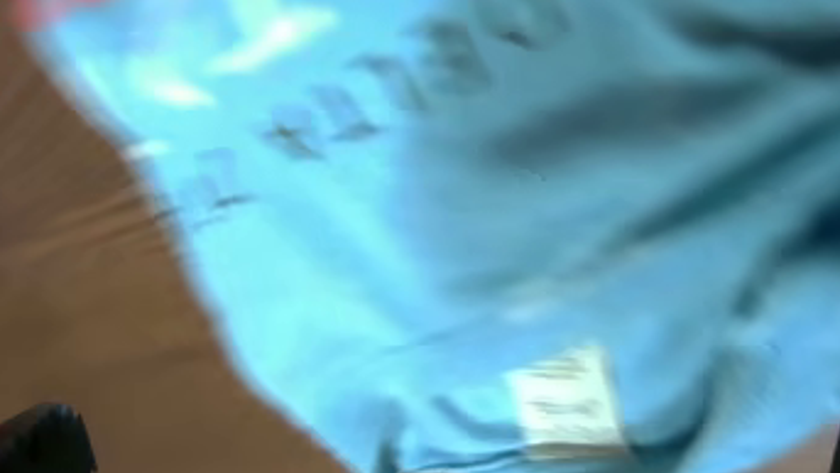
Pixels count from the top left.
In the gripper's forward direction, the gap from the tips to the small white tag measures 4 inches.
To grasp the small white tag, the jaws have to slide right.
